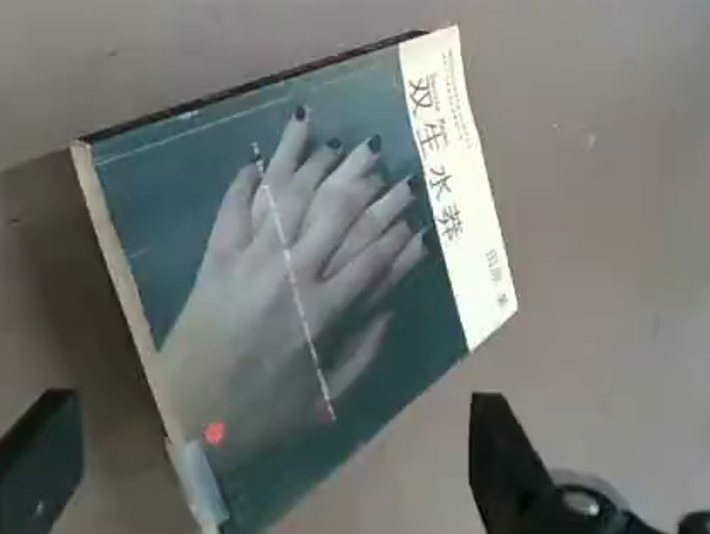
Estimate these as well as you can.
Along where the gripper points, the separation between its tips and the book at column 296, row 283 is 112 mm.
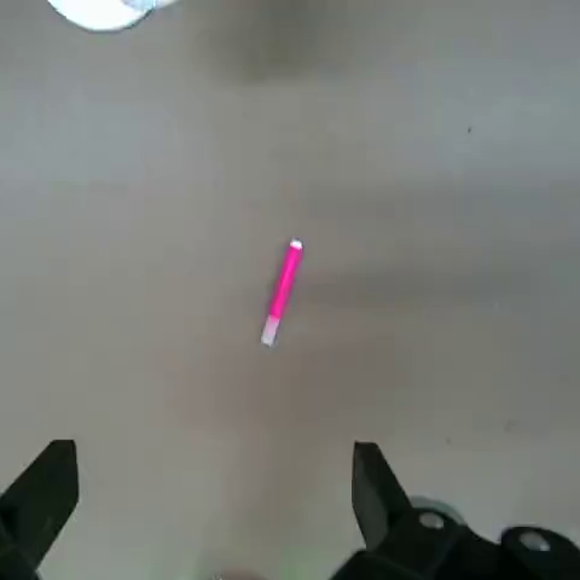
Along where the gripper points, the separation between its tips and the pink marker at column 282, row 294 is 420 mm.
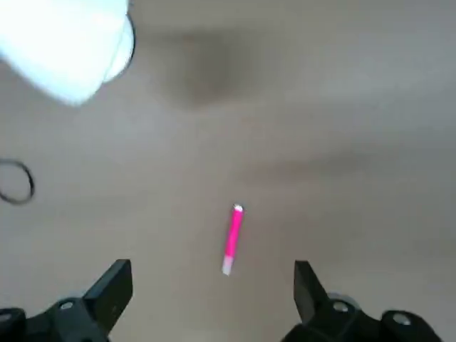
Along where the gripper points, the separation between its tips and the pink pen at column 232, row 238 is 332 mm.
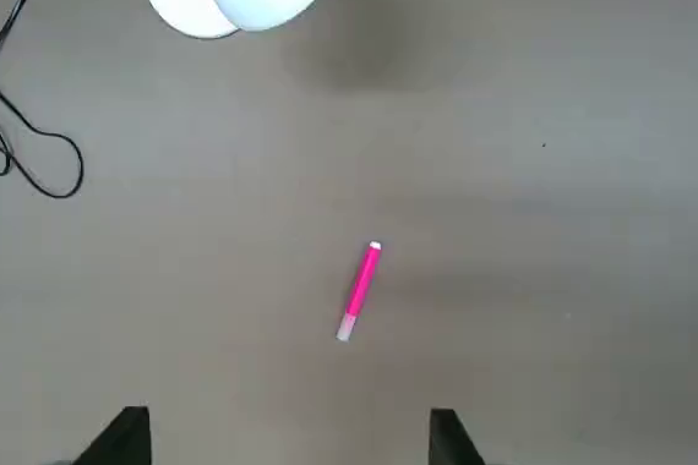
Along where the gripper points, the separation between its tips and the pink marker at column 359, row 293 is 439 mm.
